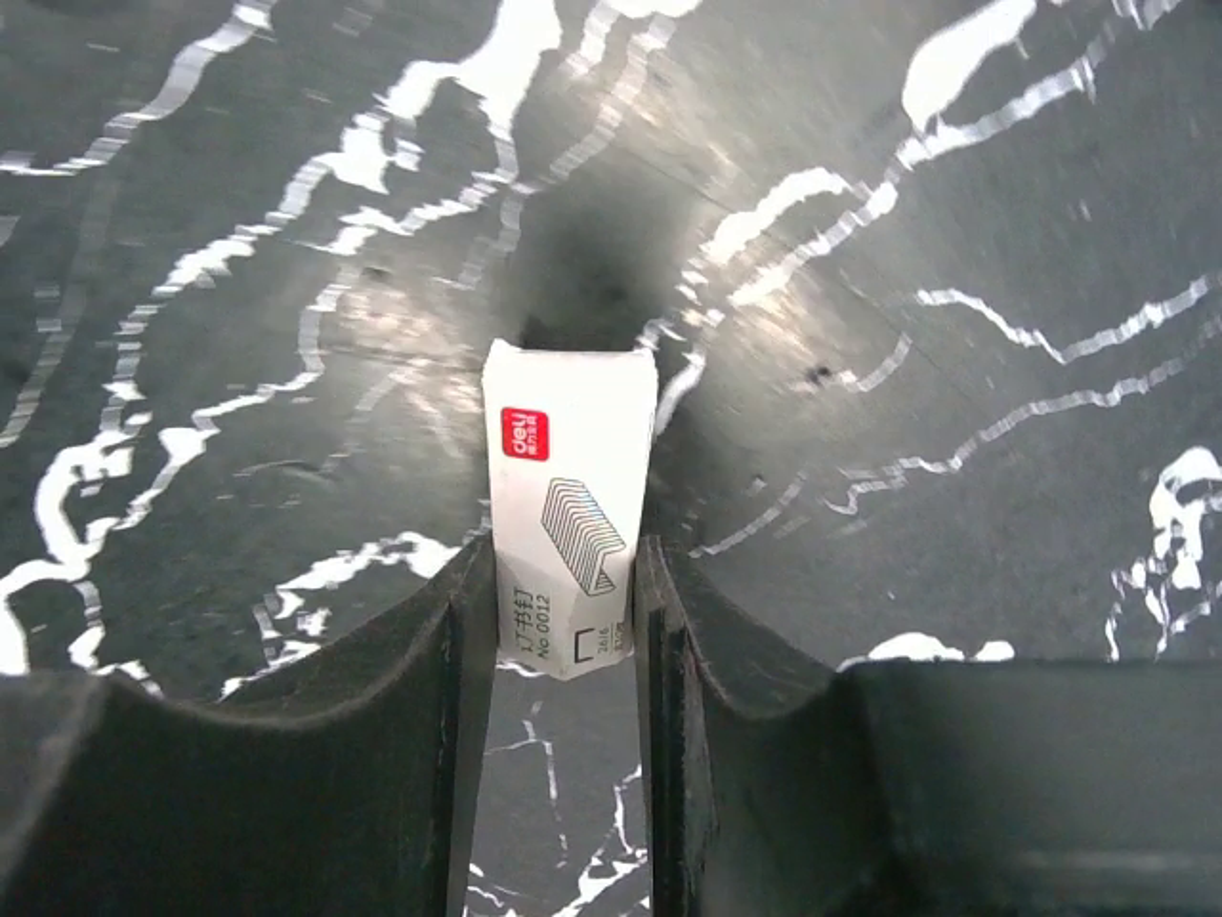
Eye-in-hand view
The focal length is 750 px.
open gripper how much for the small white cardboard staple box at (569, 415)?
Close to 0.025 m.
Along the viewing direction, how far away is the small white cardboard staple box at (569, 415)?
I'd say 0.117 m.
